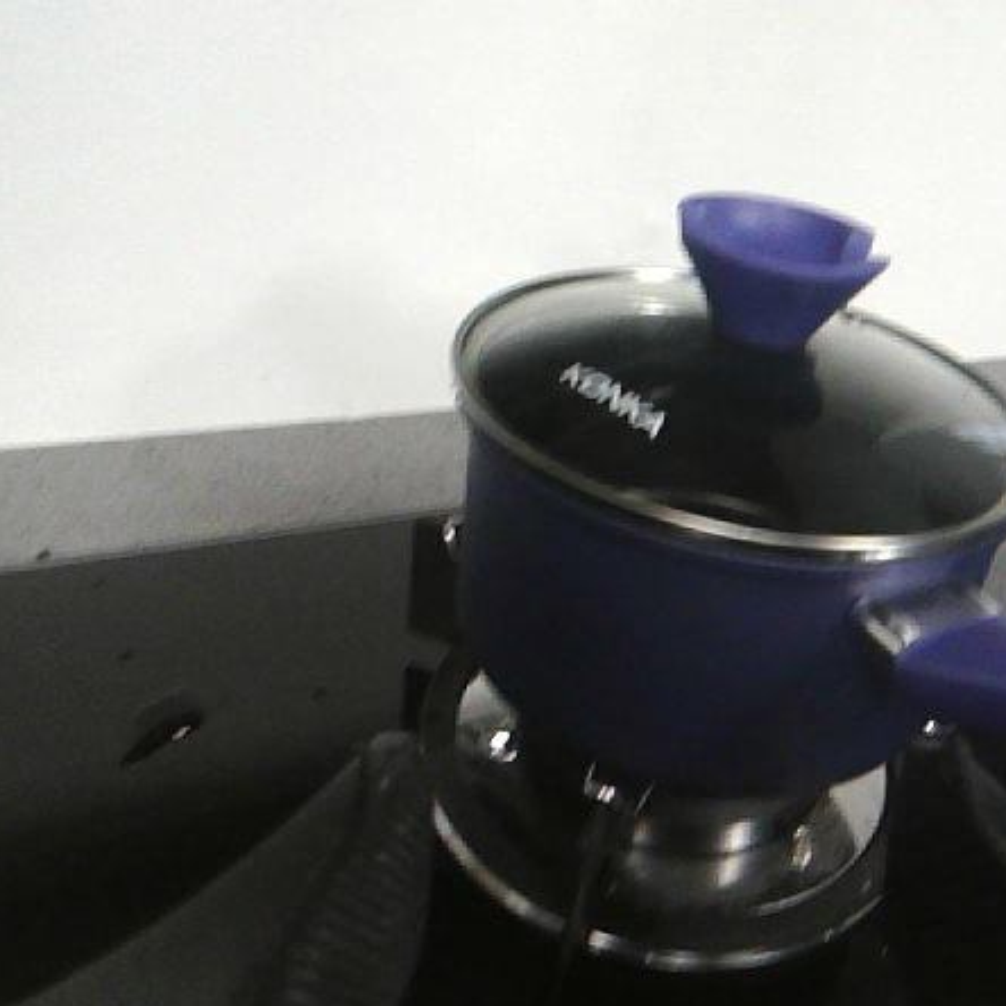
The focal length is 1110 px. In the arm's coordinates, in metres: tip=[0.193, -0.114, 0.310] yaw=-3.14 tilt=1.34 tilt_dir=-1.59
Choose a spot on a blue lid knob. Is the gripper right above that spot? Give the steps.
Blue lid knob: pixel (769, 284)
Where the gripper would land: below the image
Error right in the image ≈ 0.026 m
Error up in the image ≈ 0.180 m
Image right, in the arm's axes = (cos(yaw), sin(yaw)) = (cos(-3.14), sin(-3.14)) = (-1.000, -0.002)
Image up, in the arm's axes = (-sin(yaw), cos(yaw)) = (0.002, -1.000)
Move = error right * image right + error up * image up = 0.026 * (-1.000, -0.002) + 0.180 * (0.002, -1.000) = (-0.026, -0.180) m
Target = tip + move = (0.193, -0.114) + (-0.026, -0.180) = (0.167, -0.294) m
Length of the move = sqrt((-0.026)^2 + (-0.180)^2) = 0.182 m
Lined up (within 0.02 m)? 0.182 >= 0.02, so no
